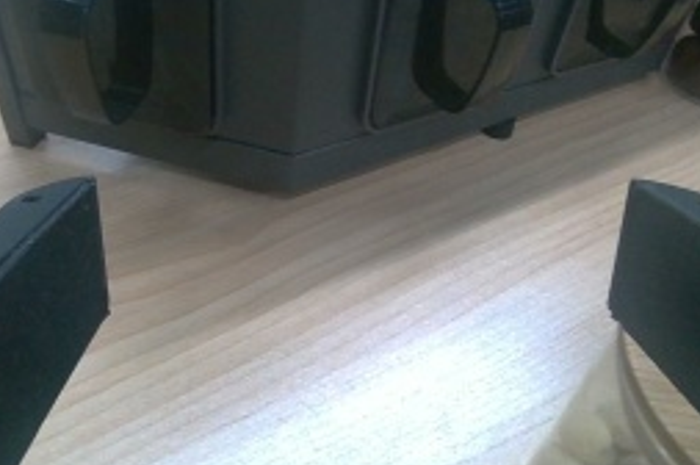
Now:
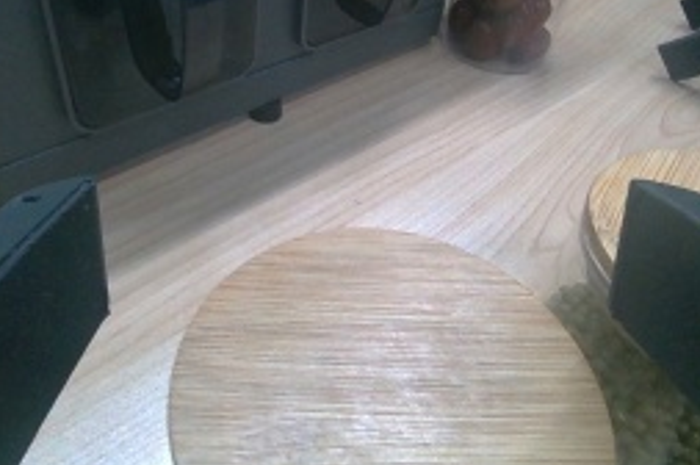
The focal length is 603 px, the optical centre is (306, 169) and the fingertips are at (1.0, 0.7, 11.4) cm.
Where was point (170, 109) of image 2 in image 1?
[440, 117]
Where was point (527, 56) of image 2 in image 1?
out of view
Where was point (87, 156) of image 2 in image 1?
[360, 152]
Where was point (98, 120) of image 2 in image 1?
[382, 121]
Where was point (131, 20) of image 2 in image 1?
[420, 37]
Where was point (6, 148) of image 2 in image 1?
[309, 137]
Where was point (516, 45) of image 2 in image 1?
out of view
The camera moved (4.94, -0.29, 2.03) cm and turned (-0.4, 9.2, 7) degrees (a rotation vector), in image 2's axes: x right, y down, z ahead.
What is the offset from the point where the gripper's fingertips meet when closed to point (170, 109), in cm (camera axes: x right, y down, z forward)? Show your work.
Match in image 1: (440, 117)
Lens distortion: small
Corrected for the turn = (440, 117) rotated by (0.4, -9.2, -7) degrees = (334, 104)
Parallax in x = 334 - 170 = 164 px
Pixels from centre = 334 - 306 = 28 px
Depth = (focal length * move right - pixels from centre * move ahead) / parallax = (603 * 4.94 - 28 * 2.03) / 164 = (2978.82 - 56.84) / 164 = 2921.98 / 164 = 17.8 cm
Right of the camera = (x - centre x) * depth / focal length = (170 - 306) * 17.8 / 603 = -4.0 cm
Down from the camera = (y - centre y) * depth / focal length = (109 - 169) * 17.8 / 603 = -1.8 cm
From the fingertips = (right, down, depth) - fingertips = (-4.0, -1.8, 17.8) - (1.0, 0.7, 11.4) = (-5.0, -2.5, 6.4) cm
Between the fingers? no
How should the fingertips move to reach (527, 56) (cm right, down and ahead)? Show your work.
Match in image 1: out of view, so can't triangulate
Estimated depth: about 26.2 cm
Right of the camera = (x - centre x) * depth / focal length = (527 - 306) * 26.2 / 603 = 9.6 cm
Down from the camera = (y - centre y) * depth / focal length = (56 - 169) * 26.2 / 603 = -4.9 cm
From the fingertips = (right, down, depth) - fingertips = (9.6, -4.9, 26.2) - (1.0, 0.7, 11.4) = (8.6, -5.6, 14.8) cm
Between the fingers? no
